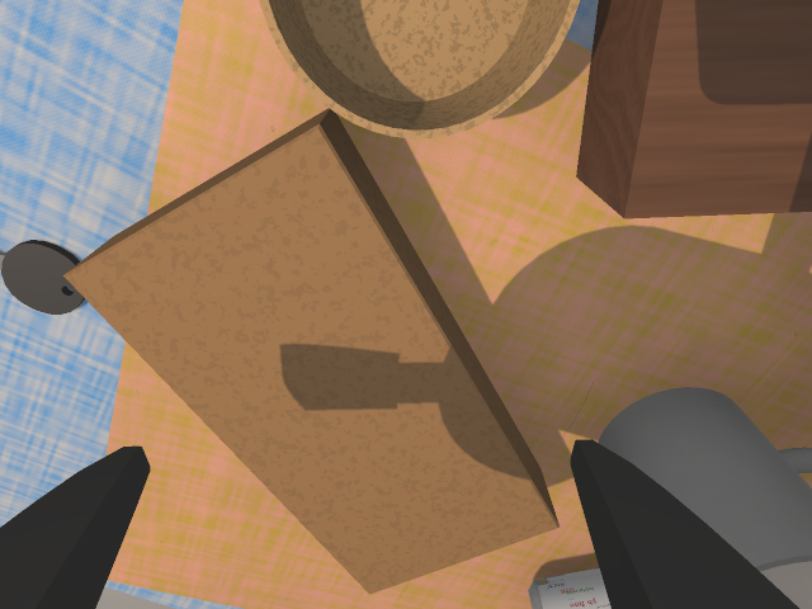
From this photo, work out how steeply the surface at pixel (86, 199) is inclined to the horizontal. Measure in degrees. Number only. 0
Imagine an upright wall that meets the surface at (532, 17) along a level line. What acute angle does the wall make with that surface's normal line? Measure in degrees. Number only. 84
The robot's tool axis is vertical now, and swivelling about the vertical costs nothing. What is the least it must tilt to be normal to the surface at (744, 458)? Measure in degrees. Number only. 90
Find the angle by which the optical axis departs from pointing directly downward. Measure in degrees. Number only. 29
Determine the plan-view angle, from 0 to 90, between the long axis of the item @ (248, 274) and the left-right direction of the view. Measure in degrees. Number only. 62
